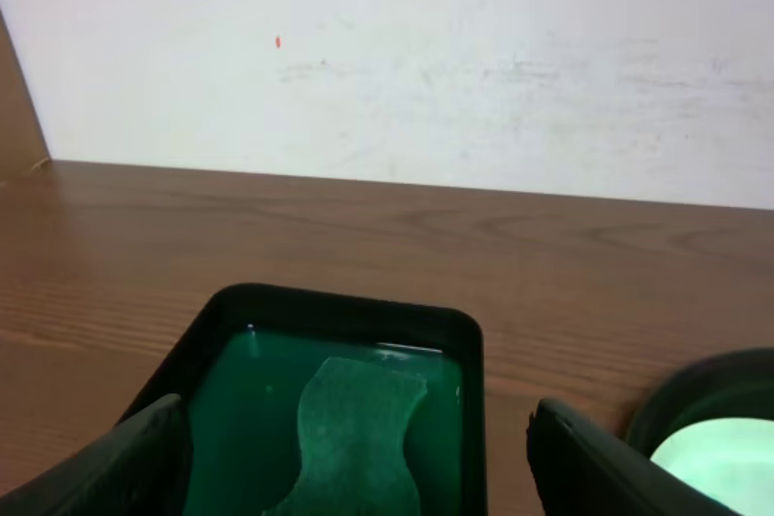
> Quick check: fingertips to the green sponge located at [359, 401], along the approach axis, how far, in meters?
about 0.135 meters
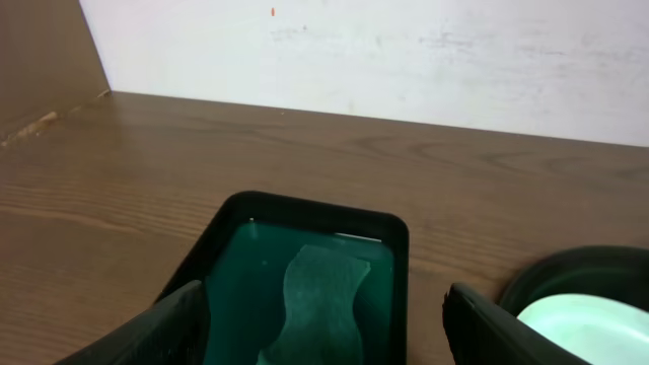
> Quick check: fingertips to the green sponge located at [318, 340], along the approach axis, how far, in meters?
about 0.093 meters
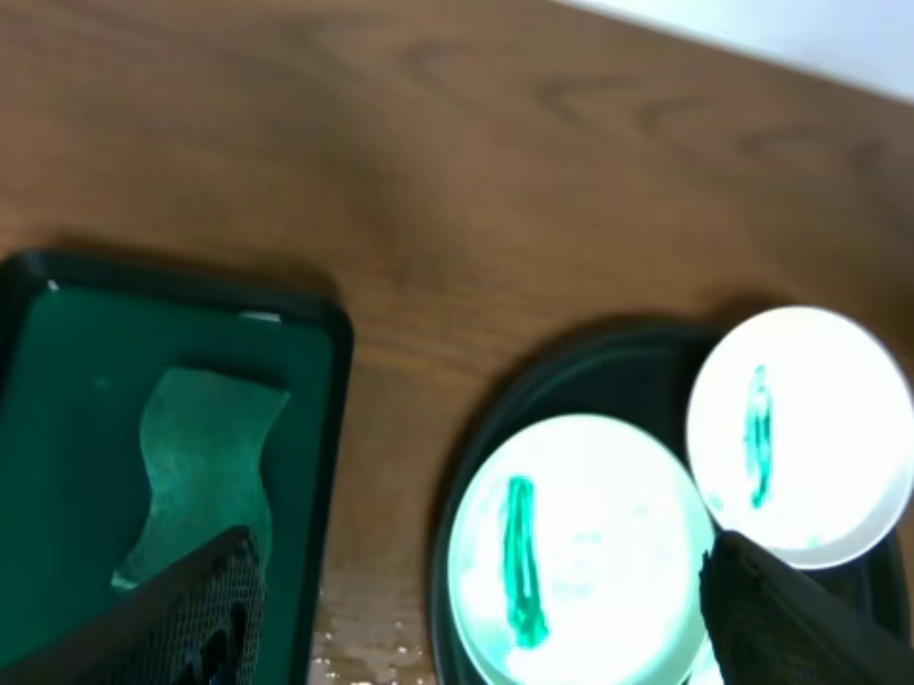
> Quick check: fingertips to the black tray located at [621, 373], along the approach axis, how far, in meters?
about 0.324 meters
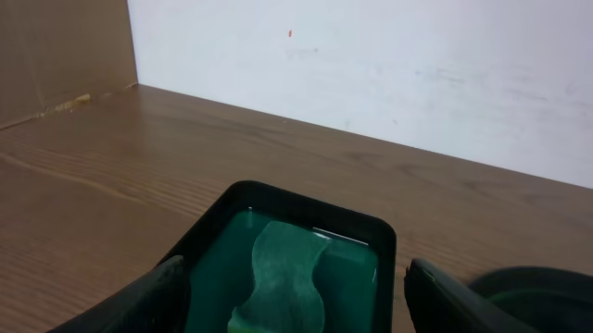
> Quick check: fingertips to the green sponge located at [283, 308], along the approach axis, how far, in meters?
about 0.091 meters
